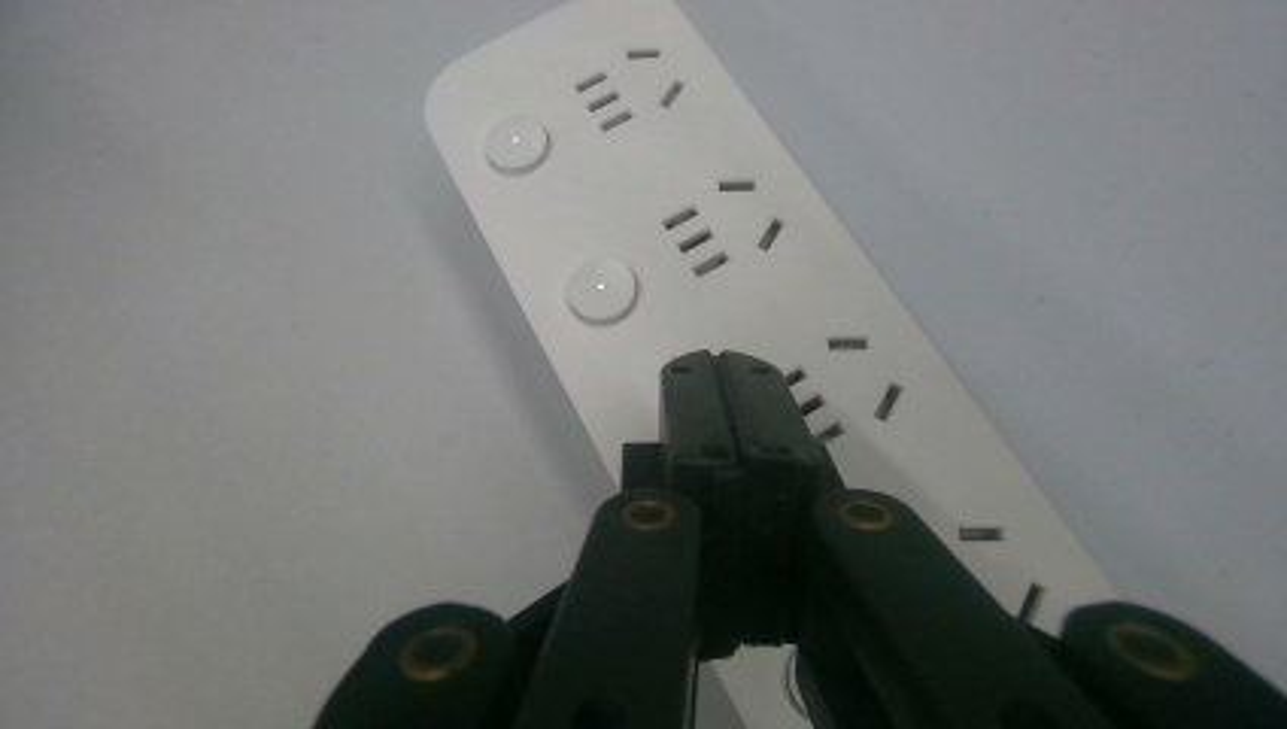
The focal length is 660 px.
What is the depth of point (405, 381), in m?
0.167
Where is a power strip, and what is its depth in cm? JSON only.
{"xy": [730, 241], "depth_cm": 13.5}
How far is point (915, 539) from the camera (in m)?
0.067
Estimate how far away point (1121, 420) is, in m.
0.150
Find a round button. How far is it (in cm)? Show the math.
Location: (602, 287)
Endpoints: (566, 291), (635, 291)
Size in the image = 635 − 566 = 69 px
Actual size ≈ 1.4 cm
Distance from the camera = focal length × actual size / size in the image = 660 × 1.4 / 69 = 13.4 cm
